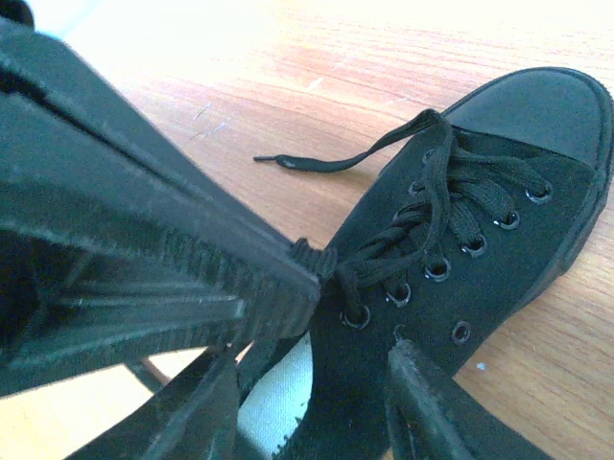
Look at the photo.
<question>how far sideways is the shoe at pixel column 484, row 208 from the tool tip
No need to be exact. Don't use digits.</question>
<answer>Right by six centimetres</answer>
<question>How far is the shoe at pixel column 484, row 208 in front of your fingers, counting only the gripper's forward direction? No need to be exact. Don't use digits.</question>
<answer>Five centimetres</answer>
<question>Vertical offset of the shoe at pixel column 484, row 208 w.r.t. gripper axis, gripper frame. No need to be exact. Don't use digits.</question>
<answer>Up by two centimetres</answer>
